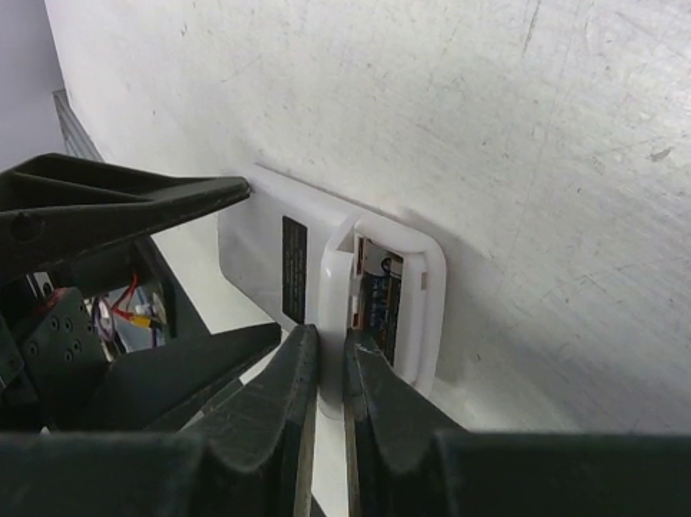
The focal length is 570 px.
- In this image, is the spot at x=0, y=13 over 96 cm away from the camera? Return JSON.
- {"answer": false}
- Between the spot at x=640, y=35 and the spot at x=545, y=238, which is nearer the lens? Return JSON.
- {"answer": "spot at x=640, y=35"}
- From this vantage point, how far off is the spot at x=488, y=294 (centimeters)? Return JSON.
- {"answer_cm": 14.5}
